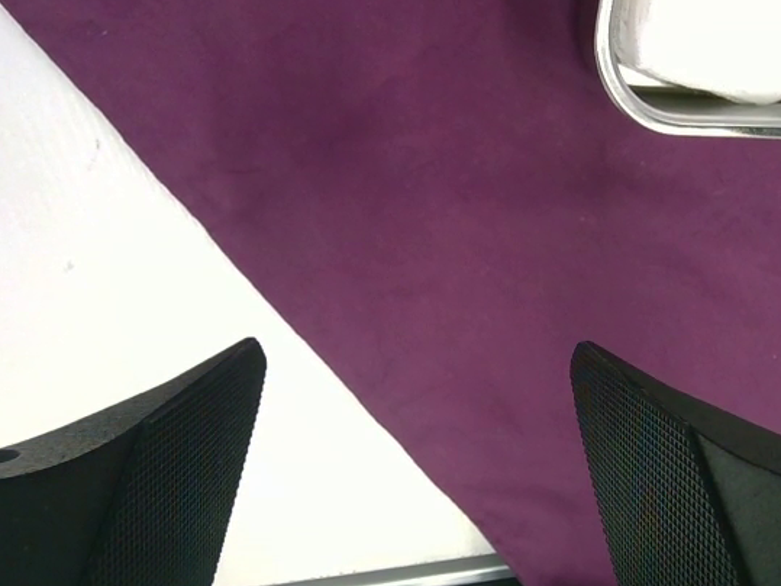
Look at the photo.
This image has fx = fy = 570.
Is the purple cloth seen at 371,106 found on the right side of the jaws from the camera's view? Yes or no?
Answer: no
How far forward, along the gripper's axis, is the purple cloth seen at 371,106 from the tips of the jaws? Reply in plain English.
Answer: 9.6 centimetres more.
